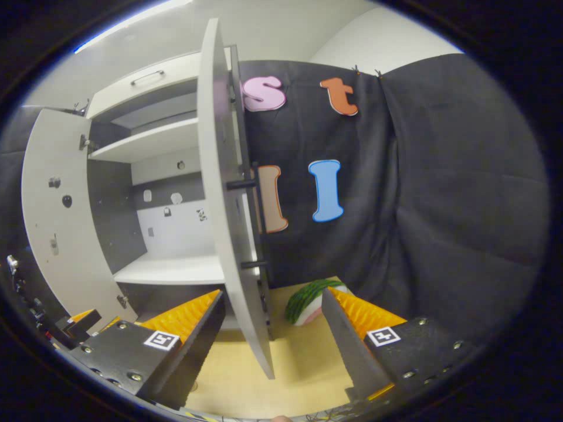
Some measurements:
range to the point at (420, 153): 25.5 inches.
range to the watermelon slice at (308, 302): 24.3 inches.
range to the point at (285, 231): 32.0 inches.
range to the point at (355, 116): 29.8 inches.
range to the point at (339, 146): 30.3 inches.
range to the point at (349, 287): 35.4 inches.
